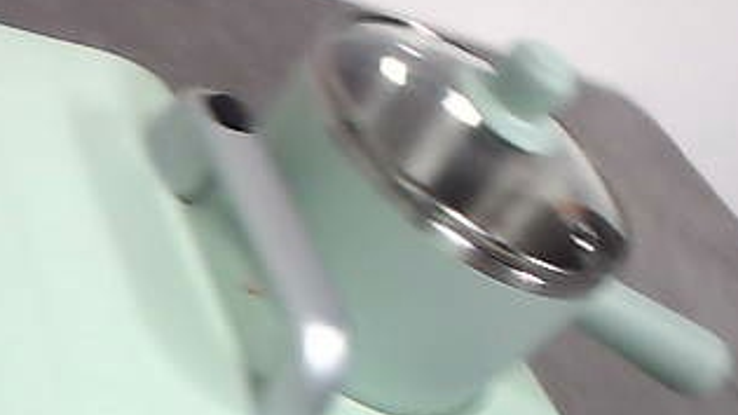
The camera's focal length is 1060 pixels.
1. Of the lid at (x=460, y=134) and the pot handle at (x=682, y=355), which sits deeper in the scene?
the pot handle
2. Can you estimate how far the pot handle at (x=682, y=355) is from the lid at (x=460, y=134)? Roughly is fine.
16 centimetres
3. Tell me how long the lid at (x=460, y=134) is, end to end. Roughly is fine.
15 centimetres
